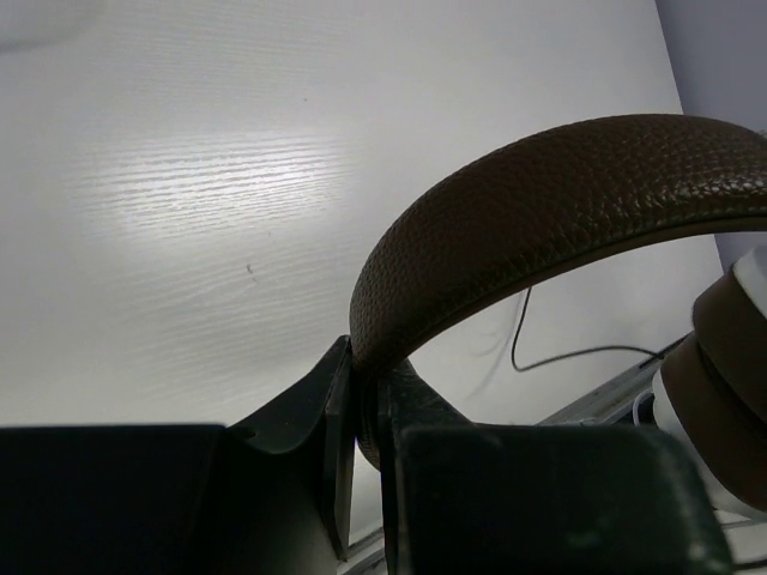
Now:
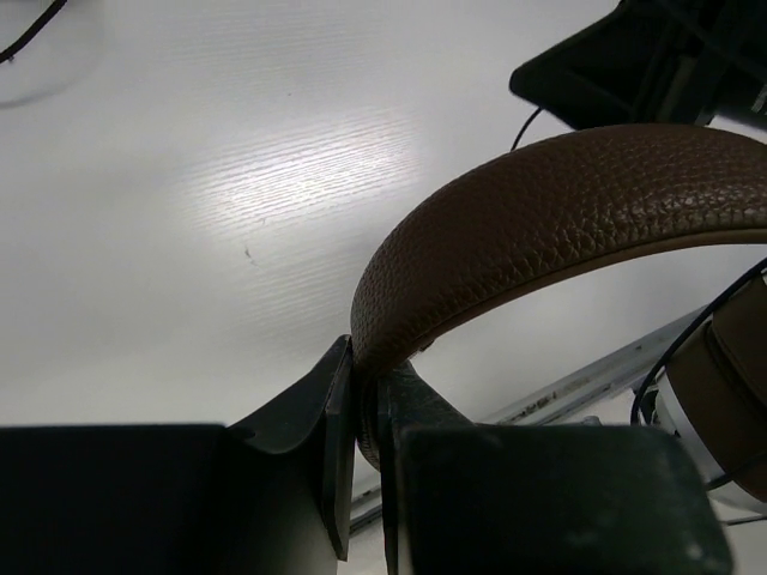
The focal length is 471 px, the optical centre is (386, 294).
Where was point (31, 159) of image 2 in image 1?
out of view
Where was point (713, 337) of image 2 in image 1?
moved
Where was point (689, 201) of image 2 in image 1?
moved
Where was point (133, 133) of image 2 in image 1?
[128, 113]
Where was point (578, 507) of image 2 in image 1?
on the gripper
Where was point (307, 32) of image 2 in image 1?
[327, 39]
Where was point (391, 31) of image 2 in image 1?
[406, 55]
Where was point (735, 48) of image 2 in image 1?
moved
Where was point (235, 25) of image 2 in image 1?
[253, 15]
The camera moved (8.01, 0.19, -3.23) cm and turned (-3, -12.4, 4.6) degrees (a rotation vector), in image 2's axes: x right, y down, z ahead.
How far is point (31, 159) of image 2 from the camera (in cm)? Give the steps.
In image 1: out of view, so can't triangulate
Depth by eye ≈ 30.9 cm
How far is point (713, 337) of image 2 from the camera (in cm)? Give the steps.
In image 1: it moved, so can't triangulate
Depth by eye ≈ 16.5 cm
